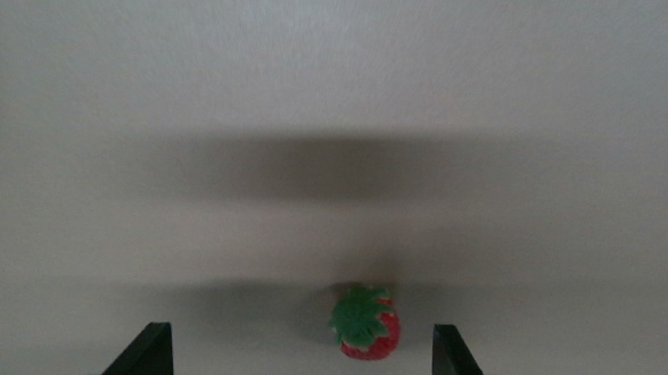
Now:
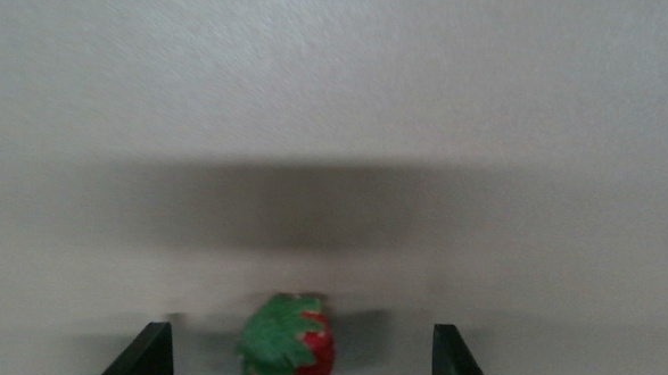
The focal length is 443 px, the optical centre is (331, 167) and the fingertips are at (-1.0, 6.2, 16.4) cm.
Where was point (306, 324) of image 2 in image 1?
[381, 307]
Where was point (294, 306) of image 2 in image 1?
[370, 294]
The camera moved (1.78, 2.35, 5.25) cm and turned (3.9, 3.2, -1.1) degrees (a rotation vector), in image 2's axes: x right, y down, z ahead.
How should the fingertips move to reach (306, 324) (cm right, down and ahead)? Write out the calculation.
In image 1: (381, 307)
Lens distortion: small
Without the rotation = (381, 307) rotated by (-3.9, -3.2, 1.1) degrees = (354, 341)
Disparity in x = 354 − 306 = 48 px
Pixels from centre = 354 − 331 = 23 px
Depth = (focal length × move right − pixels from centre × move ahead) ÷ disparity = (443 × 1.78 − 23 × 5.25) ÷ 48 = (788.54 − 120.75) ÷ 48 = 667.79 ÷ 48 = 13.9 cm
Right of the camera = (x − centre x) × depth ÷ focal length = (306 − 331) × 13.9 ÷ 443 = -0.8 cm
Down from the camera = (y − centre y) × depth ÷ focal length = (324 − 167) × 13.9 ÷ 443 = 4.9 cm
Offset = (right, down, depth) − fingertips = (-0.8, 4.9, 13.9) − (-1.0, 6.2, 16.4) = (0.2, -1.3, -2.5) cm
Between the fingers? maybe
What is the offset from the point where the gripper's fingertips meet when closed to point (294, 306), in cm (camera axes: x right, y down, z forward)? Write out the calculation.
In image 1: (370, 294)
Lens distortion: small
Without the rotation = (370, 294) rotated by (-3.9, -3.2, 1.1) degrees = (343, 327)
Disparity in x = 343 − 294 = 49 px
Pixels from centre = 343 − 331 = 12 px
Depth = (focal length × move right − pixels from centre × move ahead) ÷ disparity = (443 × 1.78 − 12 × 5.25) ÷ 49 = (788.54 − 63) ÷ 49 = 725.54 ÷ 49 = 14.8 cm
Right of the camera = (x − centre x) × depth ÷ focal length = (294 − 331) × 14.8 ÷ 443 = -1.2 cm
Down from the camera = (y − centre y) × depth ÷ focal length = (306 − 167) × 14.8 ÷ 443 = 4.6 cm
Offset = (right, down, depth) − fingertips = (-1.2, 4.6, 14.8) − (-1.0, 6.2, 16.4) = (-0.2, -1.6, -1.6) cm
Between the fingers? maybe
